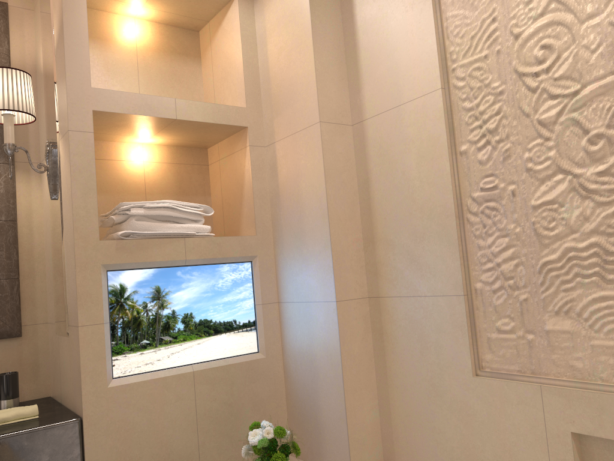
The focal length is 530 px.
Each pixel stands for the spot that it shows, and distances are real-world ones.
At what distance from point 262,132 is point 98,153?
674mm

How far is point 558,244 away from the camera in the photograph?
1.38 meters

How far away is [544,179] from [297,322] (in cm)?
103

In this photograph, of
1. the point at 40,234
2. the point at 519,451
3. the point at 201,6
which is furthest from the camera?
the point at 201,6

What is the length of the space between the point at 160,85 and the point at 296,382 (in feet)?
4.60

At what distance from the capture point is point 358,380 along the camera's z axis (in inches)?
73.3

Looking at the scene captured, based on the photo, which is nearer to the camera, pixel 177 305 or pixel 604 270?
pixel 604 270

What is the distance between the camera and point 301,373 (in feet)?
6.65

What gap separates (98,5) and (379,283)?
63.4 inches

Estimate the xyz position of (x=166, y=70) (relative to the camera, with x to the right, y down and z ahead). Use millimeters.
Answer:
(-630, -716, 2382)

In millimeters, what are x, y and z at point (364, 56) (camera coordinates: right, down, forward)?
(209, -630, 1922)

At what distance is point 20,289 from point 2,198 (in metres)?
0.35

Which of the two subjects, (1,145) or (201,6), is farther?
(201,6)

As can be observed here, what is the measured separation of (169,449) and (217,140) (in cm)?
125

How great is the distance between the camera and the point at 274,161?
2.14m

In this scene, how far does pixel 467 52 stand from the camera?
160 centimetres

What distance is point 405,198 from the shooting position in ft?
5.83

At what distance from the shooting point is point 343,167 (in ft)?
6.36

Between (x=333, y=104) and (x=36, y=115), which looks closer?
(x=333, y=104)

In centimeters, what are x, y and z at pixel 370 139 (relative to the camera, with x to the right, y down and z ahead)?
(23, -33, 191)

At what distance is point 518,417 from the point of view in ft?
4.78

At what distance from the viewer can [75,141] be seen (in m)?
1.76

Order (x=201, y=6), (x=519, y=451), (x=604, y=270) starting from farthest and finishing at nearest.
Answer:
1. (x=201, y=6)
2. (x=519, y=451)
3. (x=604, y=270)
